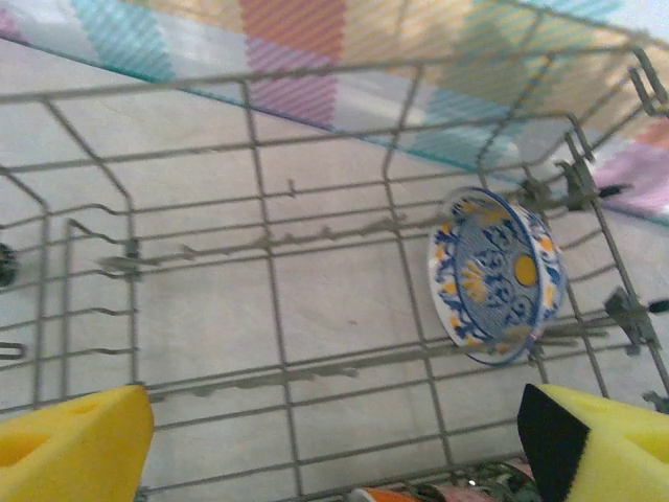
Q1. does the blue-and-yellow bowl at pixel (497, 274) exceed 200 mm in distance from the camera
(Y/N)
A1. Y

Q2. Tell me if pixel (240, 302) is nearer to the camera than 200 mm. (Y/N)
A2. N

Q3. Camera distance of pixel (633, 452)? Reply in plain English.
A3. It's roughly 62 mm from the lens.

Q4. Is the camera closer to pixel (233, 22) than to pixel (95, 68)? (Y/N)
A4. Y

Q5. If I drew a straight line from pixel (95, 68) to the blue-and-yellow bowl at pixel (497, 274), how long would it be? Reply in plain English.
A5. About 449 mm, straight-line.

